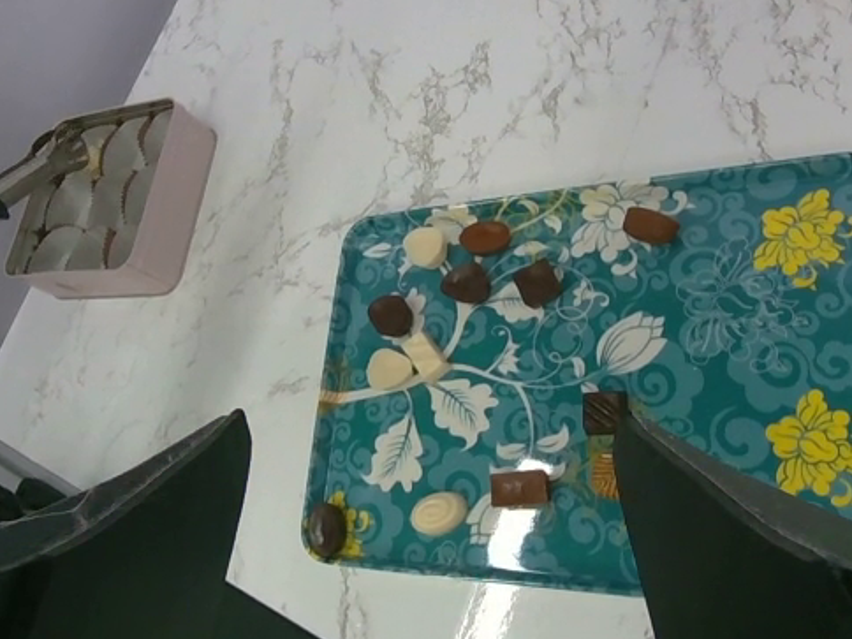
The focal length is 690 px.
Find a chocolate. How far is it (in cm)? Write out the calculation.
Pixel: (465, 282)
Endpoints: (442, 283), (488, 283)
Apparent size = 488 − 442 = 46 px
True size ≈ 3.3 cm
Depth = focal length × true size ÷ apparent size = 690 × 3.3 ÷ 46 = 49.5 cm
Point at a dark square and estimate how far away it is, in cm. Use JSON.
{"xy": [602, 409], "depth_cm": 42.1}
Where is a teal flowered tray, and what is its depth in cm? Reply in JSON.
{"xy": [759, 333], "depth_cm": 41.0}
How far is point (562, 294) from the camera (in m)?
0.47
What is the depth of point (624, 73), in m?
0.51
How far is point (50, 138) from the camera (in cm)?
73.2
